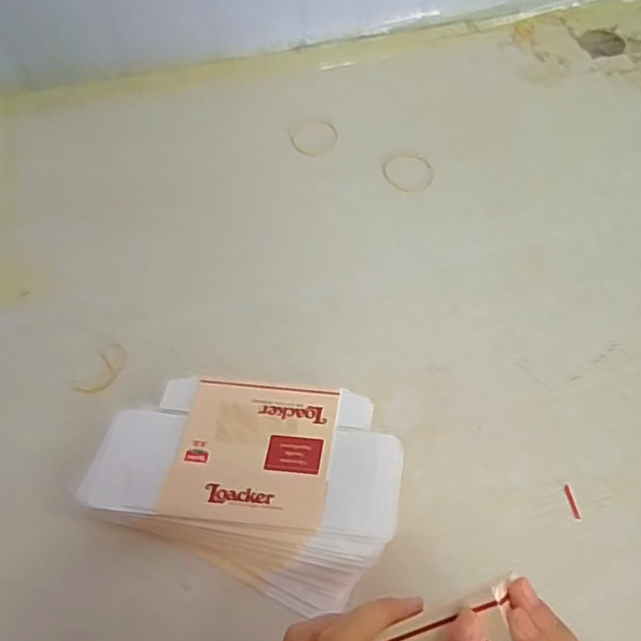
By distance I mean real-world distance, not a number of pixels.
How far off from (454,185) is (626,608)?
0.383 meters

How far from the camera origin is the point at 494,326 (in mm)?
456

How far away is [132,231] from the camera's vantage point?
54.4 cm

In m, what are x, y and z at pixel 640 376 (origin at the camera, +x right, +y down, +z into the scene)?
(0.252, 0.044, 0.419)

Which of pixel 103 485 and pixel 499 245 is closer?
pixel 103 485

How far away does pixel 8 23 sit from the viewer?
24.33 inches

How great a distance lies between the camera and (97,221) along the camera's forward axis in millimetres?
552

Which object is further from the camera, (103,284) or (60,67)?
(60,67)

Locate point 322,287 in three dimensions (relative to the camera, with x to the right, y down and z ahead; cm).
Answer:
(0.4, -2.7, 49.2)

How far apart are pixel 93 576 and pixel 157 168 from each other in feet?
1.224

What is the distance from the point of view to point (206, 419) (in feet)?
1.310

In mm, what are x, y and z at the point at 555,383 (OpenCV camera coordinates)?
(184, 49, 423)

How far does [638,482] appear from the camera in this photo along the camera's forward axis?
1.230ft

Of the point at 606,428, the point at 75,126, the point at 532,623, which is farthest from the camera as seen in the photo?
the point at 75,126

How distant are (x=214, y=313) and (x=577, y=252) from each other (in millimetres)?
317

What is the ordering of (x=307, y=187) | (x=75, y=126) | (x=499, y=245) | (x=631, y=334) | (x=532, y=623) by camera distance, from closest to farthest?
(x=532, y=623)
(x=631, y=334)
(x=499, y=245)
(x=307, y=187)
(x=75, y=126)

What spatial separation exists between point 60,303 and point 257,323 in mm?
168

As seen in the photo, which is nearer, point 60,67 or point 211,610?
point 211,610

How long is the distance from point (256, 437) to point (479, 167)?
13.44 inches

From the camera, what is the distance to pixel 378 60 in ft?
2.146

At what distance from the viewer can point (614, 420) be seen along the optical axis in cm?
40.2

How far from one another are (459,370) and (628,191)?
10.08 inches

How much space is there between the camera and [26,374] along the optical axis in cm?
47.2
